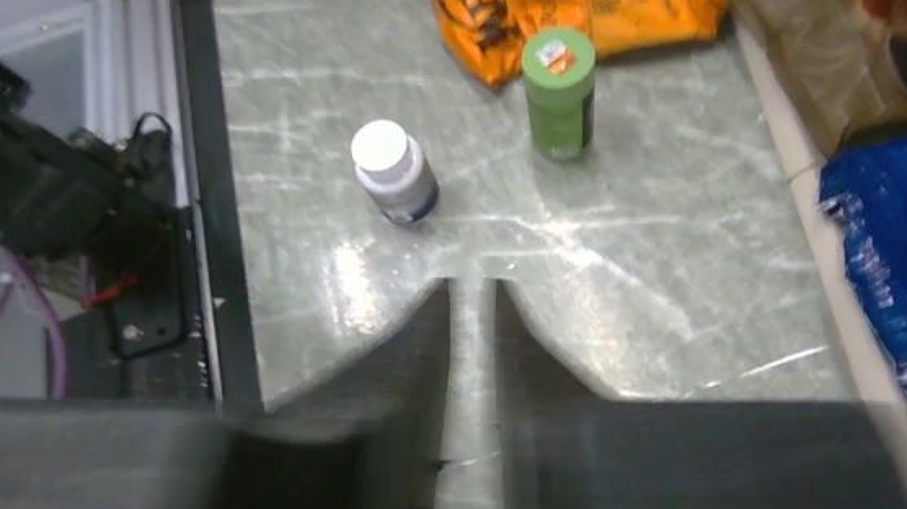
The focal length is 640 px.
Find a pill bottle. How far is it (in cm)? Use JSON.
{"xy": [560, 53], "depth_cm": 42.9}
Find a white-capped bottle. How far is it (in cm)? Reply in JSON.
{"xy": [393, 172], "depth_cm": 44.0}
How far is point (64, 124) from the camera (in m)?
0.597
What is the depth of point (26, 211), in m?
0.392
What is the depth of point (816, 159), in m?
0.458
